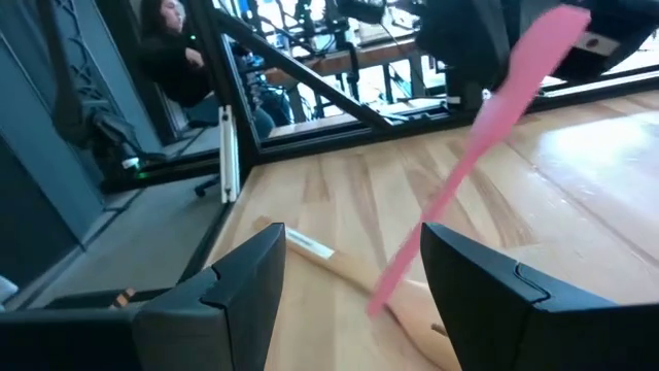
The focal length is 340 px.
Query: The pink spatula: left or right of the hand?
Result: My answer: right.
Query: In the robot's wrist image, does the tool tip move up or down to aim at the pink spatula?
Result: The answer is up.
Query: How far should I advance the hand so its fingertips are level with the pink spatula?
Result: The pink spatula: 5.0 cm.
